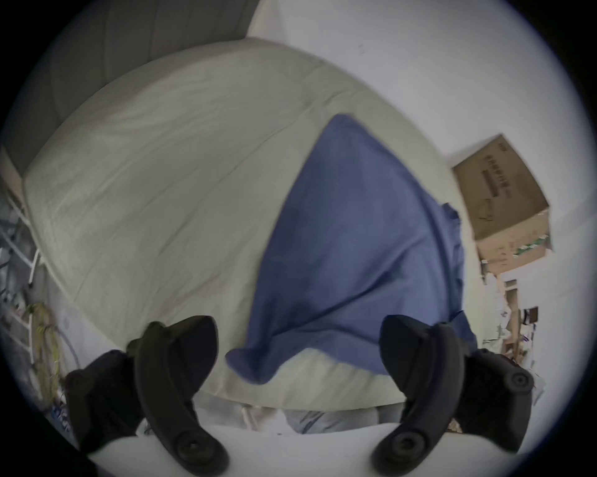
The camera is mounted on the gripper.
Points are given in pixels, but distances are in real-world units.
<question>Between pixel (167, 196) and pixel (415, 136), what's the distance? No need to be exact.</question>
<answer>91 cm.</answer>
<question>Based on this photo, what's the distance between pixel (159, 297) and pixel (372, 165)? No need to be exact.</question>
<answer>37 cm.</answer>
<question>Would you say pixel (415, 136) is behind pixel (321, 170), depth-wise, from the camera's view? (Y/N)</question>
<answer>Y.</answer>
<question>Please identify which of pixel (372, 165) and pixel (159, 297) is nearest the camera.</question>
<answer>Pixel (159, 297).</answer>
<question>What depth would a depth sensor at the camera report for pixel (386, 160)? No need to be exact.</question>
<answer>34 cm.</answer>
